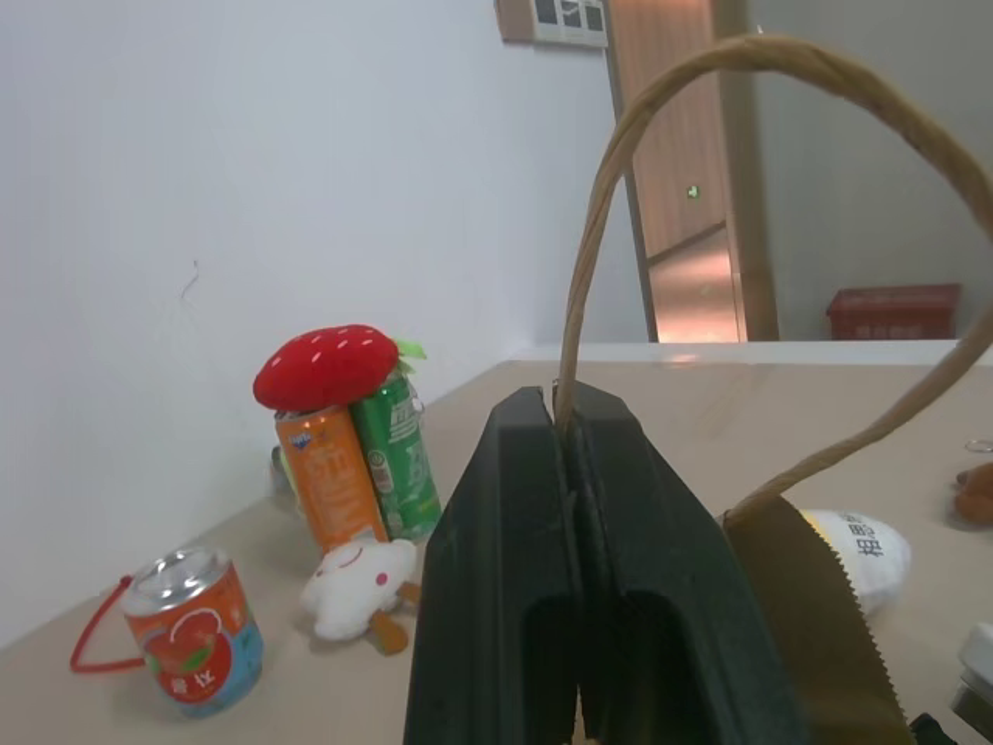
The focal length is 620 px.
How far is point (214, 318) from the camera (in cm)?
63.0
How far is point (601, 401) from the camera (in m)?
0.08
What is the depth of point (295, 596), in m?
0.48
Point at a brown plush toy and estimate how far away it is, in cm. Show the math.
Pixel: (973, 500)
Endpoints: (973, 469), (973, 523)
Size in pixels = 523 − 469 = 54 px
Actual size ≈ 3.5 cm
Depth = focal length × actual size / size in pixels = 620 × 3.5 / 54 = 40.2 cm
